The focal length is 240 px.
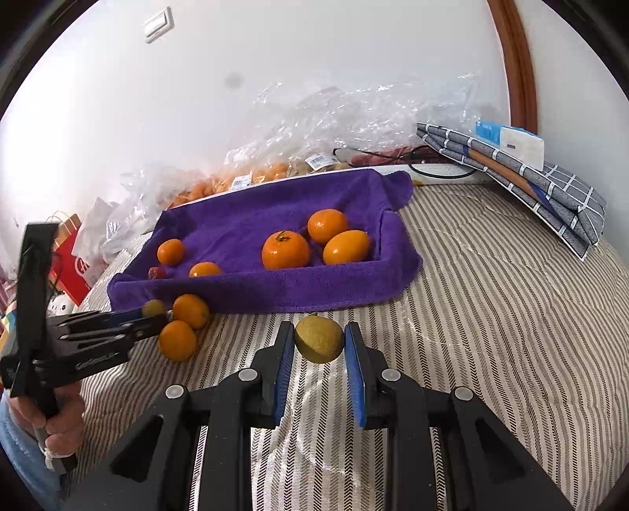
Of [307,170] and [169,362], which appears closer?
[169,362]

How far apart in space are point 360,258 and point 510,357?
139mm

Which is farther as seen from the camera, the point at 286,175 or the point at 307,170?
the point at 286,175

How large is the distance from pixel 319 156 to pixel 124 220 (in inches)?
15.40

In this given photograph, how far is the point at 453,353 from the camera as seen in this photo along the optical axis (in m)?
0.133

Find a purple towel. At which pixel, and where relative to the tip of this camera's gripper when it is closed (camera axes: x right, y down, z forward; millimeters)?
(252, 232), offset (-88, -81, 173)

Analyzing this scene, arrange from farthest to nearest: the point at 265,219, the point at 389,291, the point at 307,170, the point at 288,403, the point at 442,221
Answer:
the point at 307,170
the point at 265,219
the point at 442,221
the point at 389,291
the point at 288,403

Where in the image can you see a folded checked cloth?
[523,185]

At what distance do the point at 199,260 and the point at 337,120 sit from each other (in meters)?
0.343

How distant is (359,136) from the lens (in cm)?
36.7

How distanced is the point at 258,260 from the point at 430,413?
0.726 ft

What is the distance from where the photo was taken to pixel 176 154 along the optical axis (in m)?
0.488

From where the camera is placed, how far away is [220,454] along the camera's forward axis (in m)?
0.042

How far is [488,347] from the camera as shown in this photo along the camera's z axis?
0.417 ft

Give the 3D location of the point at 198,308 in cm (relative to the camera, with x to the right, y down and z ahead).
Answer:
(-10.7, 3.7, 19.3)

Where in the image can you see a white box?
[511, 142]

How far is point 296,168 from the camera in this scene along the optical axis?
39.3 cm

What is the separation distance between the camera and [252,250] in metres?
0.268

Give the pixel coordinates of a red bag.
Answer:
[71, 260]

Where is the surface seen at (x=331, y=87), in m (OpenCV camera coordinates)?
(0.025, -0.367, 0.394)

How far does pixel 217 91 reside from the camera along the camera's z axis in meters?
0.397
